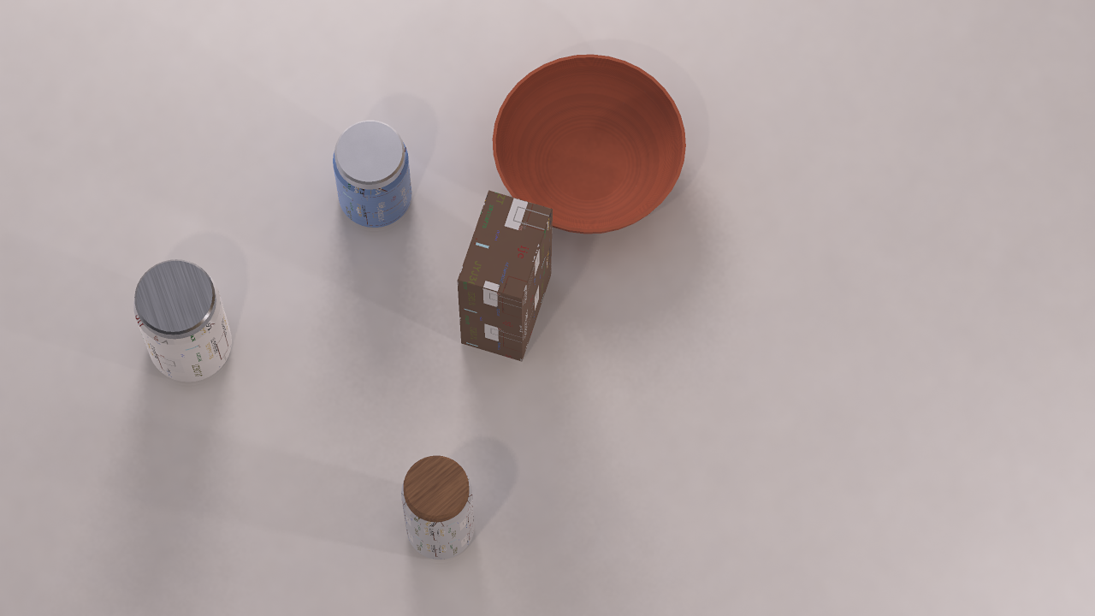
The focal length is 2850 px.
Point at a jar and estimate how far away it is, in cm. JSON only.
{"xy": [372, 174], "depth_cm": 252.5}
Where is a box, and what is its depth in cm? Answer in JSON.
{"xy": [505, 275], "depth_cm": 242.9}
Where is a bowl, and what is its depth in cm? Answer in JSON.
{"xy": [589, 142], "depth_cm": 264.5}
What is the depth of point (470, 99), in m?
2.664
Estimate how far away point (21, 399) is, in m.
2.560
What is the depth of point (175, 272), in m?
2.467
